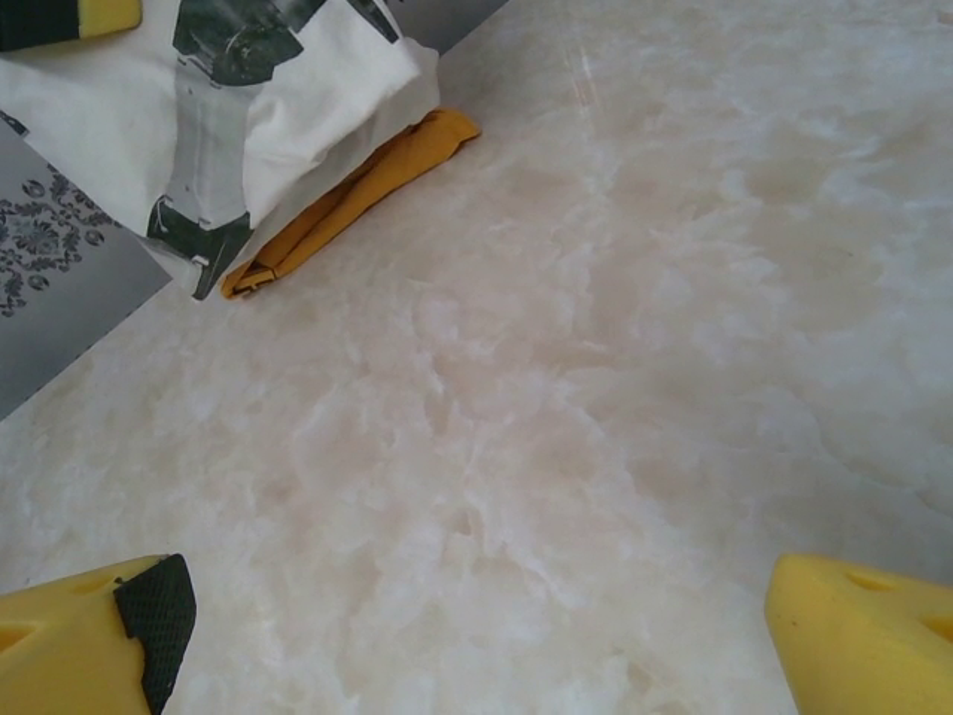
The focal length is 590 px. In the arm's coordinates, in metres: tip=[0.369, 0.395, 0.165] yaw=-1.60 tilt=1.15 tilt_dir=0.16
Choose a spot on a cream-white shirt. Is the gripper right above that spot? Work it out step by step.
Cream-white shirt: at (283, 90)
Going straight down, the gripper lands at: (642, 709)
Offset right in the image ≈ -0.128 m
Offset up in the image ≈ 0.298 m
Image right, in the arm's axes = (cos(yaw), sin(yaw)) = (cos(-1.60), sin(-1.60)) = (-0.029, -1.000)
Image up, in the arm's axes = (-sin(yaw), cos(yaw)) = (1.000, -0.029)
Move = offset right × image right + offset up × image up = -0.128 × (-0.029, -1.000) + 0.298 × (1.000, -0.029) = (0.302, 0.119) m
Target = tip + move = (0.369, 0.395) + (0.302, 0.119) = (0.671, 0.514) m
Distance to move = √(0.302² + 0.119²) = 0.325 m
Lined up (within 0.02 m)? 0.325 ≥ 0.02, so no
